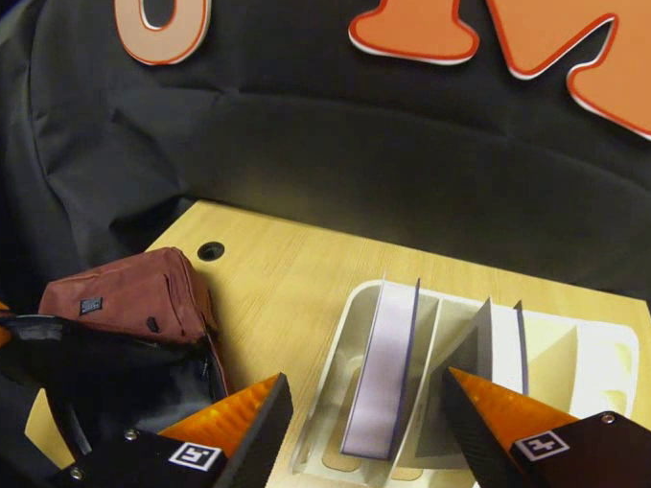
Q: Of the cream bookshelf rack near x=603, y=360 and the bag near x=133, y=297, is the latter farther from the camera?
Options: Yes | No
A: Yes
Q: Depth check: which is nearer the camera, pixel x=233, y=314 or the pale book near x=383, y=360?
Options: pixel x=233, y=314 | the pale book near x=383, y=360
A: the pale book near x=383, y=360
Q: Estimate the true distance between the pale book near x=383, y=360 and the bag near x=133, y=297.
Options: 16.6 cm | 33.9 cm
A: 33.9 cm
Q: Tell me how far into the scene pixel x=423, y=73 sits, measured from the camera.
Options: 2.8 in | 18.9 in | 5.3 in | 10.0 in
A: 10.0 in
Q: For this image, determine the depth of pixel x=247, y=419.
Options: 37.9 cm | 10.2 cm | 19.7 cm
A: 10.2 cm
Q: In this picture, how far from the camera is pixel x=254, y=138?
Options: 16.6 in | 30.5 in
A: 16.6 in
